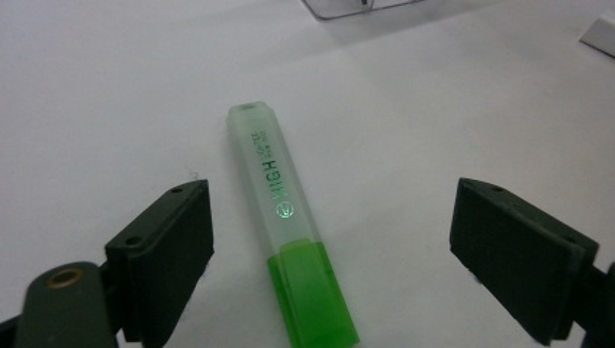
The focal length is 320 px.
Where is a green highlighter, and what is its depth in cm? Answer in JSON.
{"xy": [311, 299], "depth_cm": 11.6}
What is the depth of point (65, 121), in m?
0.161
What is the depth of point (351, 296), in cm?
12.9
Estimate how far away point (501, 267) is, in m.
0.078
